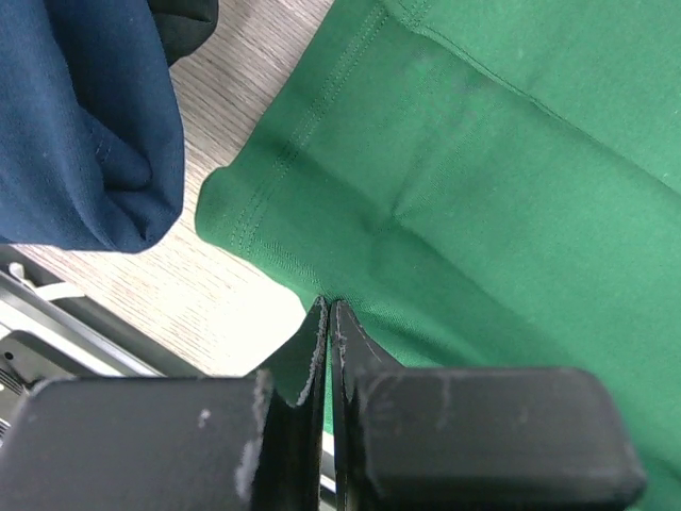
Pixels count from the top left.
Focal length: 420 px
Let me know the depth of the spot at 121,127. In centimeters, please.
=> About 12.7 centimeters.
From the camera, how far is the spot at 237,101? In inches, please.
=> About 8.1 inches.
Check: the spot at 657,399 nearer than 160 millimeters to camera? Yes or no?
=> no
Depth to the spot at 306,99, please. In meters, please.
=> It's 0.200 meters away.
